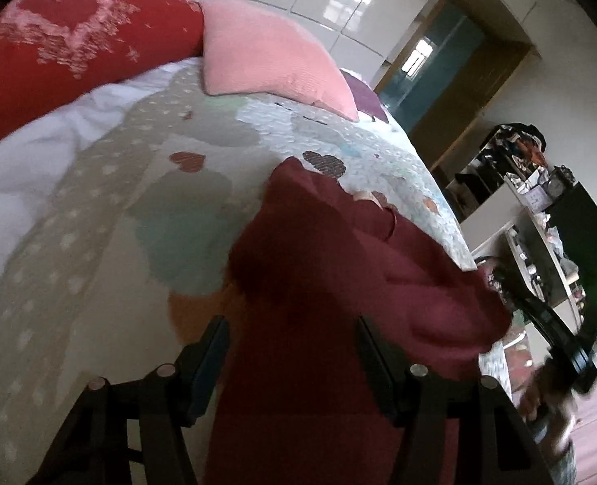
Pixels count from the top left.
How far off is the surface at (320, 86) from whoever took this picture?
49.8 cm

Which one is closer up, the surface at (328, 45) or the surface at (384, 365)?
The surface at (384, 365)

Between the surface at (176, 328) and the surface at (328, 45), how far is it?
209.0 cm

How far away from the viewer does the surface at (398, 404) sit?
6.1 cm

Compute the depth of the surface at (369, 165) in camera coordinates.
47.1 cm

